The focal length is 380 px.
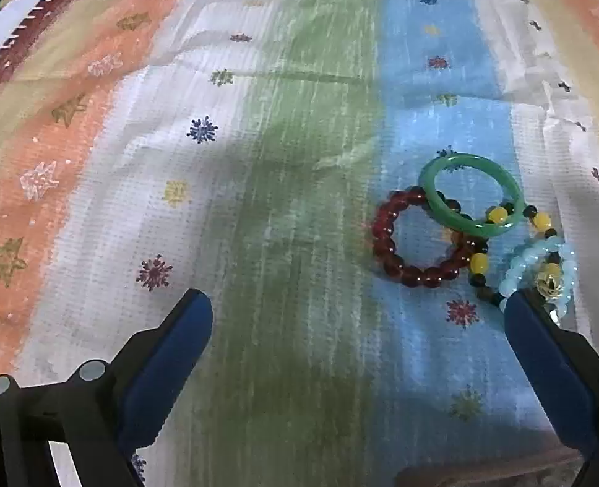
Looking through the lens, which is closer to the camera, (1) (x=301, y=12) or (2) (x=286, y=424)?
(2) (x=286, y=424)

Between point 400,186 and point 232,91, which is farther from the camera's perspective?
point 232,91

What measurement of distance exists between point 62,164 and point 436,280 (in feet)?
0.929

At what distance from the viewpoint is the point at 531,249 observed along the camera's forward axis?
0.223 m

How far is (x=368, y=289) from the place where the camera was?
22.1cm

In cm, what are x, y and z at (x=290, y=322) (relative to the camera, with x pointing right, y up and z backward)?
(-0.6, -4.4, -20.9)

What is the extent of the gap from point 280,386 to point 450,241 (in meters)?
0.140

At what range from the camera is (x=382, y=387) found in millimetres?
196

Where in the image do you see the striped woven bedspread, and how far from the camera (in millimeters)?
(104, 155), 255 millimeters

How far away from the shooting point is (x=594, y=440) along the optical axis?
0.051m

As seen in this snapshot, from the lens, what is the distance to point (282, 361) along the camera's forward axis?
0.199 metres

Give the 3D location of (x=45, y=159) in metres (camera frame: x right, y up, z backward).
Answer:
(-0.209, 0.057, -0.253)

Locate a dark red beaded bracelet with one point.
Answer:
(416, 241)

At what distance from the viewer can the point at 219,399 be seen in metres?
0.189

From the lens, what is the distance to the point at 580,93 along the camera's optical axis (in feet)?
0.949

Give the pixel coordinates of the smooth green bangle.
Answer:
[472,196]

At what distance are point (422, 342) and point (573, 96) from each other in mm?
297

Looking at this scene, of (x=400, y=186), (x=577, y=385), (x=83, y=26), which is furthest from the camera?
(x=83, y=26)

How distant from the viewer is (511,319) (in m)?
0.101

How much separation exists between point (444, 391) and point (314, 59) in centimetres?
27.6
